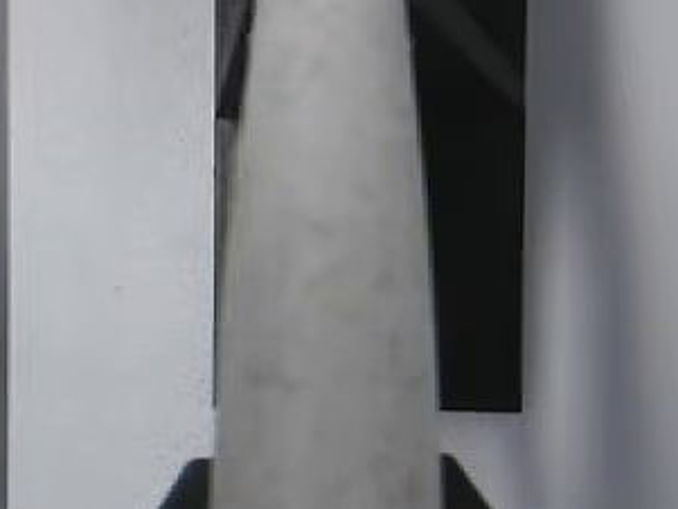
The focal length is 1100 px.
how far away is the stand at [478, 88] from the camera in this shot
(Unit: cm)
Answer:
23.9
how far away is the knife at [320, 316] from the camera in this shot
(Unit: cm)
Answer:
8.5
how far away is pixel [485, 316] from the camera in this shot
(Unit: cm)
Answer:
27.3
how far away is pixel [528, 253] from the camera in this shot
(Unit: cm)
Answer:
27.7
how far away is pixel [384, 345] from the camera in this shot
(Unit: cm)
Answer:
8.6
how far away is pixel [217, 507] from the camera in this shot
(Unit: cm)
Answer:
8.7
